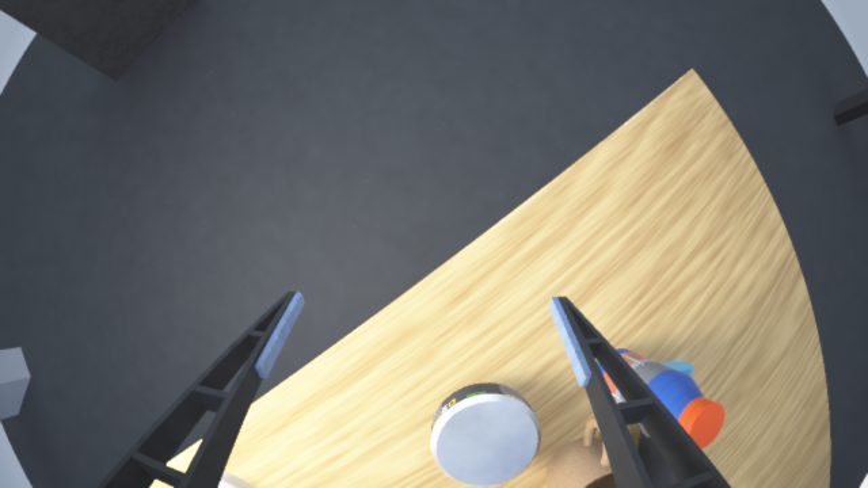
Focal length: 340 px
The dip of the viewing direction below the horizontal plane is 86°.
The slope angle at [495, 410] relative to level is 0°.
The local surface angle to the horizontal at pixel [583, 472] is 89°.
